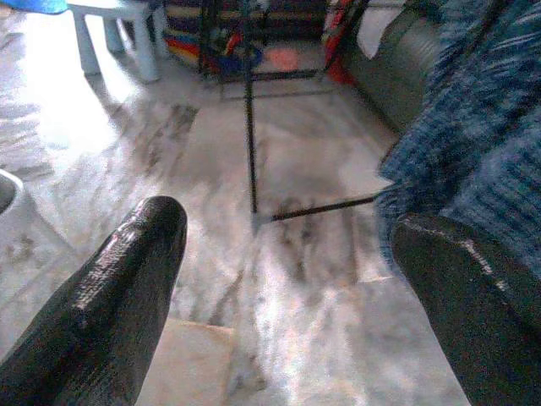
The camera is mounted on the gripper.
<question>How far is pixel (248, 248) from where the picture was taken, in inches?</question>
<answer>I'd say 37 inches.</answer>
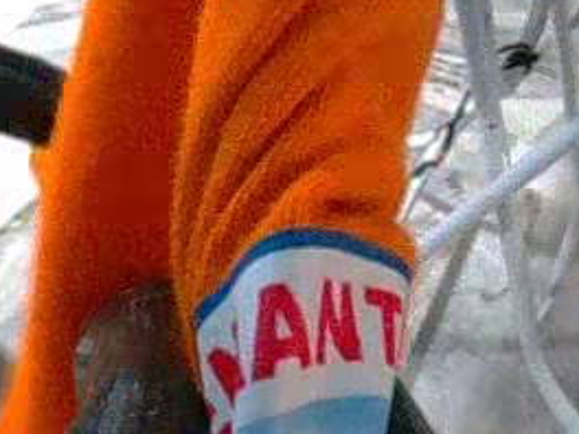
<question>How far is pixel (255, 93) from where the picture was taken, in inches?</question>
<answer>I'd say 3 inches.</answer>
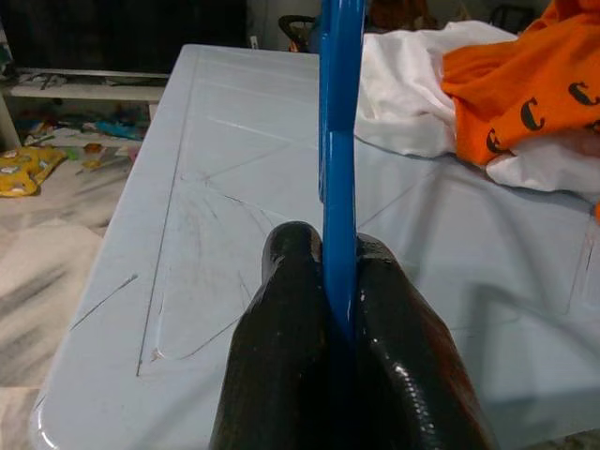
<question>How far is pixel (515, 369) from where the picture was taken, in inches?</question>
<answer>I'd say 6 inches.</answer>
